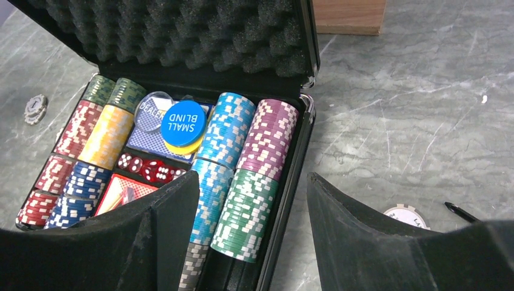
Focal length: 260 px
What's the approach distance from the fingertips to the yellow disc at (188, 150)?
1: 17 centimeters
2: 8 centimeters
2
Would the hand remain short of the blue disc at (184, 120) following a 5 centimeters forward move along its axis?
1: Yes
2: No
1
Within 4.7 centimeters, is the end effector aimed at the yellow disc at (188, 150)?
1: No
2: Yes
1
